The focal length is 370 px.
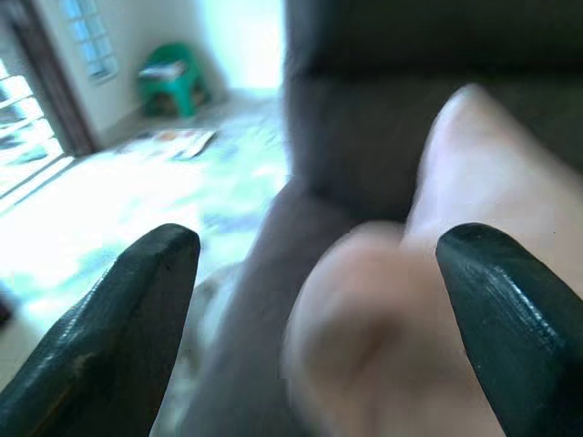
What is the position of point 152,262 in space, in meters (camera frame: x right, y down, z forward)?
(-0.028, 0.009, 0.074)

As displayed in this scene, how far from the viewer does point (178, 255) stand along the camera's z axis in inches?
3.25

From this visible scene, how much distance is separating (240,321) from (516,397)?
363 millimetres

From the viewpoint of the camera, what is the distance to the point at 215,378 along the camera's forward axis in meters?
0.350

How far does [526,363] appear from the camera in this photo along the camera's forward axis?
0.064 m

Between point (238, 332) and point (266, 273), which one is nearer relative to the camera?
point (238, 332)

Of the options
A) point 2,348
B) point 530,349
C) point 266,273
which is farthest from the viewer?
point 2,348

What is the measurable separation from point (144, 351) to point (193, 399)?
0.320m

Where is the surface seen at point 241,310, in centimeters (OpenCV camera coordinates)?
(-6.1, 10.4, 42.1)

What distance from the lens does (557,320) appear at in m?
0.060

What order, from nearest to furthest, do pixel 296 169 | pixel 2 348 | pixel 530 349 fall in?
pixel 530 349
pixel 296 169
pixel 2 348

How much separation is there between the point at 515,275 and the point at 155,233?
0.257 ft

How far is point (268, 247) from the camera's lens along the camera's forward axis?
519mm

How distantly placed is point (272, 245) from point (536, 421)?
0.459m

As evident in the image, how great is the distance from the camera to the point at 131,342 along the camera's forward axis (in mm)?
63

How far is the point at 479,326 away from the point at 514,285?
1.5cm

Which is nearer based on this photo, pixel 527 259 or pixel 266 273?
pixel 527 259

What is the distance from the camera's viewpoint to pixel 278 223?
563 millimetres

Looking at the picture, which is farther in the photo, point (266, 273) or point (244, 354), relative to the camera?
point (266, 273)

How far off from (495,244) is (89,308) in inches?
3.24

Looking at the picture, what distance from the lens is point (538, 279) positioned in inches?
2.71

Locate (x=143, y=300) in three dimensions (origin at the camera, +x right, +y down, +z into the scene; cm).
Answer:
(-2.7, 1.5, 6.5)

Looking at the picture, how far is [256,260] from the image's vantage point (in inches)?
19.72
